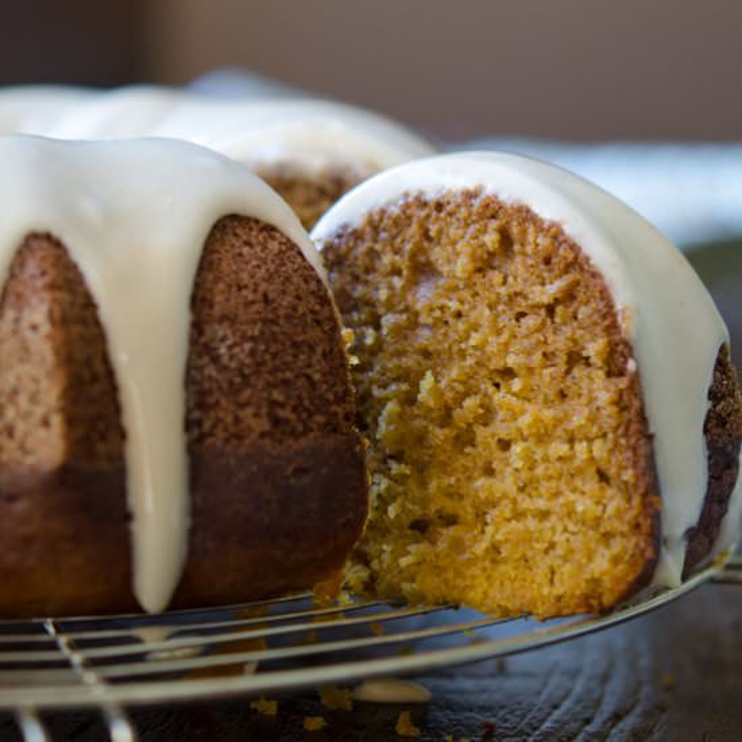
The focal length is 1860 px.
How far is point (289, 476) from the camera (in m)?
0.33
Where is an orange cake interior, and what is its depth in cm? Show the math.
Pixel: (491, 413)
Edge pixels: (431, 198), (552, 611)
Apparent span = sqrt((552 - 431)^2 + (611 - 198)^2) = 430 px
Physical span: about 8.3 cm
Depth = focal length * physical span / apparent span = 1860 * 8.3 / 430 = 35.9 cm
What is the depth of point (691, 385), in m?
0.35
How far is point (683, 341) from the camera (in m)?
0.35
